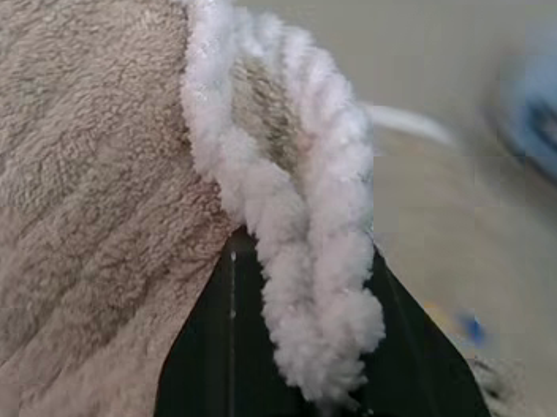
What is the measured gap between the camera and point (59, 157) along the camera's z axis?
101 mm

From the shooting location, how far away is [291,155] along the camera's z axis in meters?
0.09

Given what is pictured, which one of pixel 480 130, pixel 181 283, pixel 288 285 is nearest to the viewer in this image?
pixel 288 285

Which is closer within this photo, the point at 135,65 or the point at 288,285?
the point at 288,285

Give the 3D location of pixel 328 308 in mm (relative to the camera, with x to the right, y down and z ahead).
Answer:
(5, 11, 68)

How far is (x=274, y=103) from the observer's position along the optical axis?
9.7cm

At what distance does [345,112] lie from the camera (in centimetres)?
9.5

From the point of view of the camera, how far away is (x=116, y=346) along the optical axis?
98 millimetres

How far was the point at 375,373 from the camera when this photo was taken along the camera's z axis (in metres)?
0.06

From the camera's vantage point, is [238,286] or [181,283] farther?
[181,283]

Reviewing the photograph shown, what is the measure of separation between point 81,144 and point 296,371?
0.189 ft

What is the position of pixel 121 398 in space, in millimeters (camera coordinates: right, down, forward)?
(-24, 29, 95)

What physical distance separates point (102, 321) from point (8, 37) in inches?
2.13

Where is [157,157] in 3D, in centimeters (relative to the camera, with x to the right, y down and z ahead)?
(-1.9, -0.8, 9.8)

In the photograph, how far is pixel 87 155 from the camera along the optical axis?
10.0 cm

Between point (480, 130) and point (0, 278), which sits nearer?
point (0, 278)

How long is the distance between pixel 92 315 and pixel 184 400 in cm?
4.2

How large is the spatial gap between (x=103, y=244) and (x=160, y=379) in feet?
0.13

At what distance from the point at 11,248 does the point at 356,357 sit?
6.4 cm

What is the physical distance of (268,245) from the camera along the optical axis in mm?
73

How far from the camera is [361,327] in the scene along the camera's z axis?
0.07 m

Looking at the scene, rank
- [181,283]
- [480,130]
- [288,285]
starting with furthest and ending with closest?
1. [480,130]
2. [181,283]
3. [288,285]
